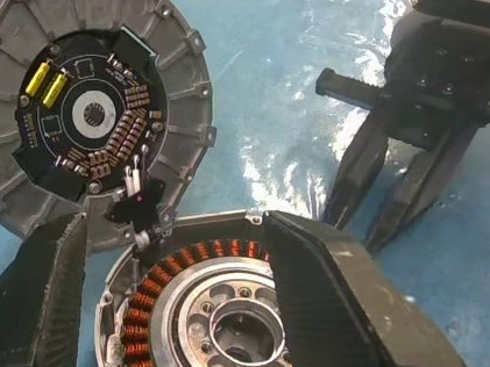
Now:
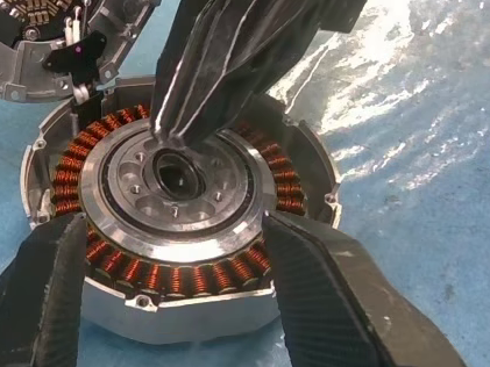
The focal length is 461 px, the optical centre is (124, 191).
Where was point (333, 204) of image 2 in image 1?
hidden
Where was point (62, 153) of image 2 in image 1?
[127, 297]
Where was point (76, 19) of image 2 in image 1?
[135, 168]
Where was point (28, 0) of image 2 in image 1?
[91, 156]
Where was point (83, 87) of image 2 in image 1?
[143, 233]
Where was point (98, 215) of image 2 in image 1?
out of view
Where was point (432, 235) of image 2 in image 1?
out of view
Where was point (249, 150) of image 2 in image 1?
hidden
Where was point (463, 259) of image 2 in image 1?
out of view
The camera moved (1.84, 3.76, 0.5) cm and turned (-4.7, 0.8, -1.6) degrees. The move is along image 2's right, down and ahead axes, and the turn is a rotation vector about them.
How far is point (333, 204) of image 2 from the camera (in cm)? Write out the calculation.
Same point in image 1: hidden, so can't triangulate
Estimated depth ≈ 13.3 cm
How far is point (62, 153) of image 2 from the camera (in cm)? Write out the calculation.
Same point in image 1: (127, 297)
Lens distortion: small
Without the rotation = (127, 297) rotated by (4.7, -0.8, 1.6) degrees = (118, 258)
Parallax in y = 258 - 153 = 105 px
Pixels from centre = 258 - 191 = 67 px
Depth = (focal length * move down - pixels from centre * move ahead) / parallax = (461 * 3.76 - 67 * 0.5) / 105 = (1733.36 - 33.5) / 105 = 1699.86 / 105 = 16.2 cm
